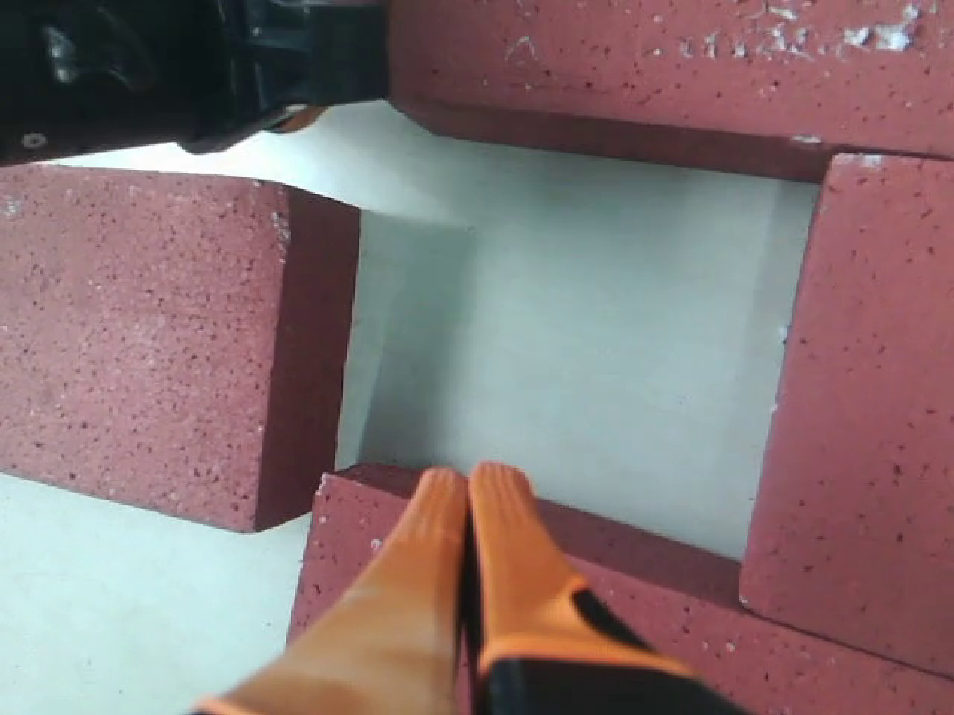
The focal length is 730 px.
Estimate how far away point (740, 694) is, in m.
0.185
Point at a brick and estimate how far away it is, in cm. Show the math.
Location: (176, 306)
Edges: (159, 510), (181, 176)
Span in pixels = sqrt((181 - 159)^2 + (510 - 176)^2) = 335 px
True span ≈ 11.6 cm
Depth = focal length * true span / span in pixels = 730 * 11.6 / 335 = 25.3 cm
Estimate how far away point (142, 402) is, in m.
0.260
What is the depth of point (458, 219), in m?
0.273
